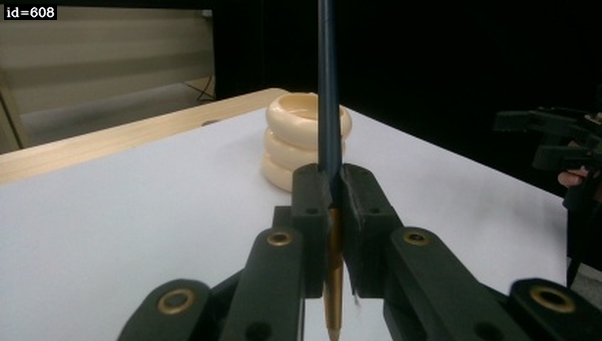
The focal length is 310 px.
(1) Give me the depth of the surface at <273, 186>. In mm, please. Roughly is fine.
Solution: The camera is separated from the surface at <273, 186> by 382 millimetres.
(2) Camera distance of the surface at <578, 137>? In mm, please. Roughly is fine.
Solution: Relative to the camera, the surface at <578, 137> sits at a depth of 334 millimetres.
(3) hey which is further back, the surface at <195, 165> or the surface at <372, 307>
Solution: Between the surface at <195, 165> and the surface at <372, 307>, the greater distance from the camera belongs to the surface at <195, 165>.
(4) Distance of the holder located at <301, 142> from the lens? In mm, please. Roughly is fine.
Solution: The z-distance from the camera to the holder located at <301, 142> is 335 millimetres.
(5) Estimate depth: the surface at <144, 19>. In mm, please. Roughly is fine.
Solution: The photo places the surface at <144, 19> at a depth of 1381 millimetres.
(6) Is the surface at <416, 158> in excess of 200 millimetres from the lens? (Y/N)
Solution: Y
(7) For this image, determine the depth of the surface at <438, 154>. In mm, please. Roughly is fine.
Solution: The camera sees the surface at <438, 154> at a depth of 533 millimetres.
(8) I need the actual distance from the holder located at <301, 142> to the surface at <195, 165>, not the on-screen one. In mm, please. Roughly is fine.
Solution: The estimated distance from the surface at <195, 165> to the holder located at <301, 142> is 149 millimetres.
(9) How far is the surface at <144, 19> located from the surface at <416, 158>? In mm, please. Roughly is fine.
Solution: The distance separating the surface at <144, 19> and the surface at <416, 158> is roughly 1419 millimetres.
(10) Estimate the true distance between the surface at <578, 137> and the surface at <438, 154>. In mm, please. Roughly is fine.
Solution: Measured in 3D, the distance from the surface at <578, 137> to the surface at <438, 154> is 209 millimetres.
